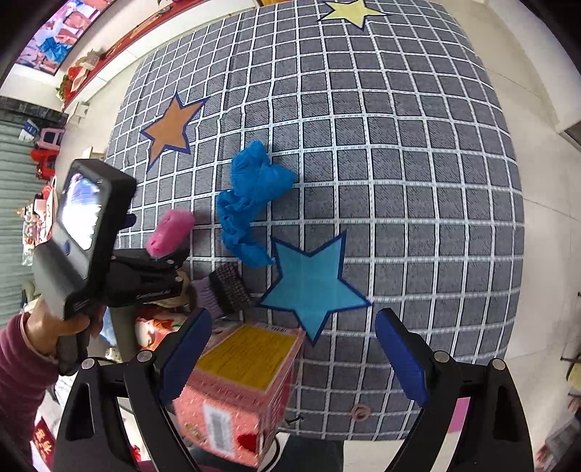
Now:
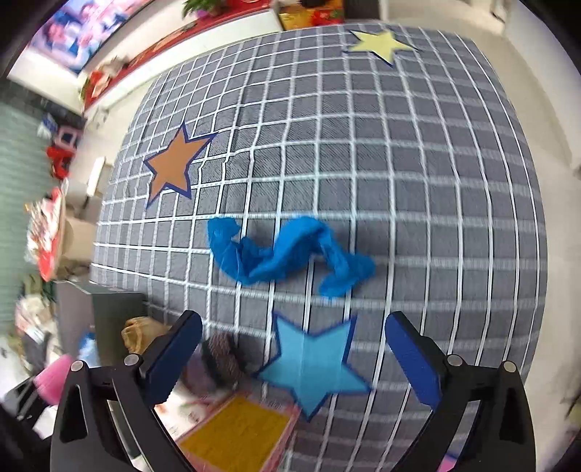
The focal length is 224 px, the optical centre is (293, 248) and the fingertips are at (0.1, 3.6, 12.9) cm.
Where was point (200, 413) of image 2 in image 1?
[212, 340]
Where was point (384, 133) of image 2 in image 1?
[356, 83]
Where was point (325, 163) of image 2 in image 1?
[307, 109]
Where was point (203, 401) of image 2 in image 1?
[214, 331]
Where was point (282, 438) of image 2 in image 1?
[289, 354]
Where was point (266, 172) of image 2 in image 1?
[256, 122]
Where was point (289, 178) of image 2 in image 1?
[277, 124]
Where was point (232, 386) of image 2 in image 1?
[239, 316]
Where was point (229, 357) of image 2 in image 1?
[235, 282]
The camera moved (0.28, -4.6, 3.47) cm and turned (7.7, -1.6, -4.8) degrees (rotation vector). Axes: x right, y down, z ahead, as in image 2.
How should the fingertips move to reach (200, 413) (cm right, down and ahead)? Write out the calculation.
Same point in image 1: (212, 340)
Lens distortion: too large to triangulate
Depth ≈ 17.1 cm
Right of the camera ≈ -9.6 cm
Down from the camera ≈ 17.2 cm
From the fingertips = (right, down, depth) - fingertips = (-9.6, 17.2, 17.1) - (0.1, 3.6, 12.9) = (-9.7, 13.6, 4.2) cm
Would the fingertips close on that exact spot? no
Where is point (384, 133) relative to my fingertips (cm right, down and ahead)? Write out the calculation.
Same point in image 1: (356, 83)
Lens distortion: too large to triangulate
Depth ≈ 21.4 cm
Right of the camera ≈ 10.3 cm
Down from the camera ≈ -12.9 cm
From the fingertips = (right, down, depth) - fingertips = (10.3, -12.9, 21.4) - (0.1, 3.6, 12.9) = (10.2, -16.5, 8.5) cm
Would the fingertips close on that exact spot? no
